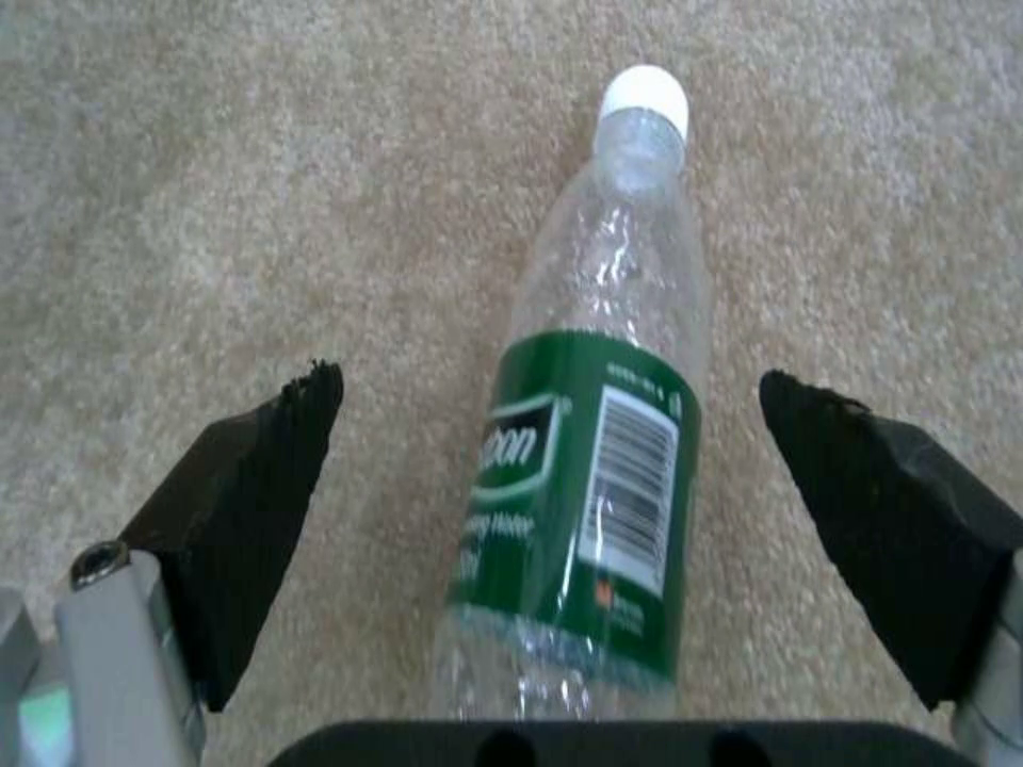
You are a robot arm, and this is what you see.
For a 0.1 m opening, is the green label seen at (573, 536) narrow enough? Yes.
